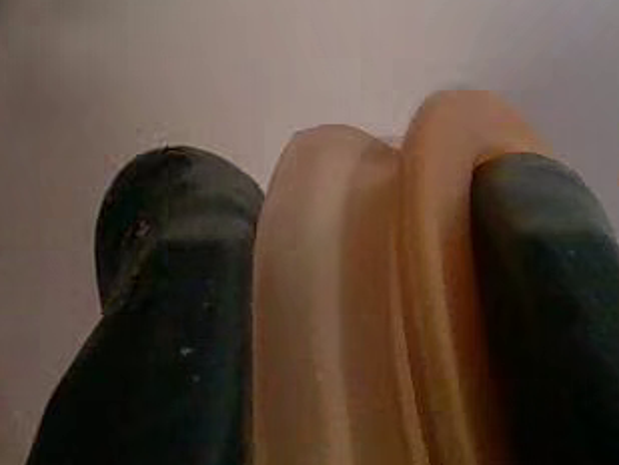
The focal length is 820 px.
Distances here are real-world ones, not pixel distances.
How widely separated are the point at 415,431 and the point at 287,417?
10 mm

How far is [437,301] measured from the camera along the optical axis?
6.8 centimetres

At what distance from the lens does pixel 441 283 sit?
0.07 metres

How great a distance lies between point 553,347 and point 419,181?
0.93 inches

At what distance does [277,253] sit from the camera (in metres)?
0.08

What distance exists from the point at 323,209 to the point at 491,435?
27mm

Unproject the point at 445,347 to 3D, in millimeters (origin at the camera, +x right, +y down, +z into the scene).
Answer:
(11, 9, 66)

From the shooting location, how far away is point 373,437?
0.07m

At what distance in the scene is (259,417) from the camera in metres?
0.07

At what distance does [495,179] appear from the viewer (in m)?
0.08

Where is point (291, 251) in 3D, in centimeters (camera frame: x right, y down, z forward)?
(-0.2, 0.2, 7.6)

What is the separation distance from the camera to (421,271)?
0.07 meters

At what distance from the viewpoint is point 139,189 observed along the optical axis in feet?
0.29

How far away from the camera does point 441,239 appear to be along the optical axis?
7.4cm

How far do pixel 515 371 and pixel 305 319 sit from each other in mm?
18

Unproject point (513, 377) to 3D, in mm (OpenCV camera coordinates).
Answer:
(16, 11, 64)
